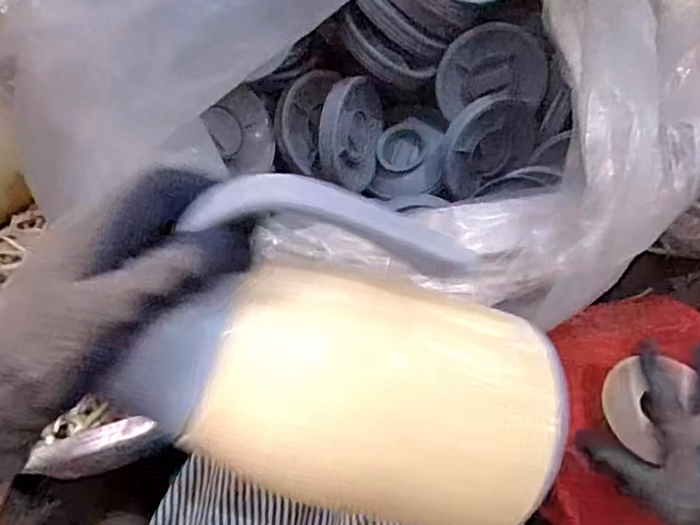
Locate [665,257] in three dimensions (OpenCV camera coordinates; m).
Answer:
(0.577, -0.010, 1.048)

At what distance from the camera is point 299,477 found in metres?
0.292

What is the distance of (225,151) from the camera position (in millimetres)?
674

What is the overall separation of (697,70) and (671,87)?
0.89 inches

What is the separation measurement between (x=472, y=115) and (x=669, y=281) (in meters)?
0.600

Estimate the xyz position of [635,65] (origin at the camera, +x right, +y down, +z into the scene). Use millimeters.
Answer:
(237, -164, 477)

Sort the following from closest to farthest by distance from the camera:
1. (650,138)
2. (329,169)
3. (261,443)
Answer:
1. (261,443)
2. (650,138)
3. (329,169)

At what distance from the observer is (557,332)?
572mm

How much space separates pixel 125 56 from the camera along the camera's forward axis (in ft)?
1.523

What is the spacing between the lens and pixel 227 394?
0.270 meters

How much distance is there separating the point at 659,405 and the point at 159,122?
1.542ft

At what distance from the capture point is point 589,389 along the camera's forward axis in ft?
1.737

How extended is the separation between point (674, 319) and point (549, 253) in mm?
167

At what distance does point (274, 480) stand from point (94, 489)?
560 millimetres

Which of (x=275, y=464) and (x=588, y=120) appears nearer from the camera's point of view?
(x=275, y=464)

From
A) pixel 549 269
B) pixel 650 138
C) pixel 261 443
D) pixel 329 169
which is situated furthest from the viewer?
pixel 329 169

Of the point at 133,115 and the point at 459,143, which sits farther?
the point at 459,143

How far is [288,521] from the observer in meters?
0.444

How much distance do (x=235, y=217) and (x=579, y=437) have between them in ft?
1.239

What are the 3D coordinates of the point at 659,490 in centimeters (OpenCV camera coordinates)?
(22.4, 16.5, 41.6)

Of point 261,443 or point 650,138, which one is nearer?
point 261,443

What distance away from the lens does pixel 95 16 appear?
0.464 m

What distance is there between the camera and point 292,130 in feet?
2.323
